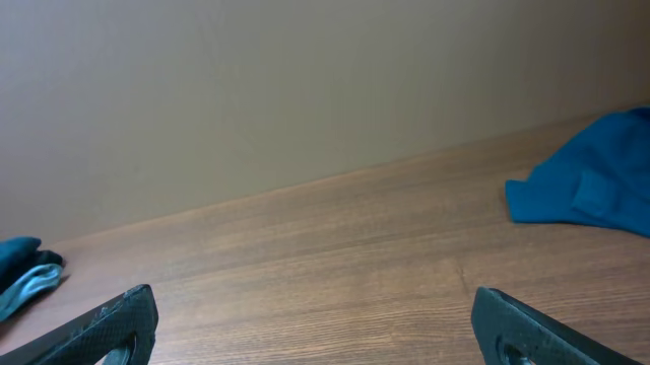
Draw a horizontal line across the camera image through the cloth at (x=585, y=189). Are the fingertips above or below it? Below.
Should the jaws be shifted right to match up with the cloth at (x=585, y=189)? Yes.
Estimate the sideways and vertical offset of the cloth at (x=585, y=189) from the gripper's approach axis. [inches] 11.6 to the right, 3.5 down
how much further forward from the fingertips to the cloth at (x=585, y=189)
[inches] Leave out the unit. 10.2
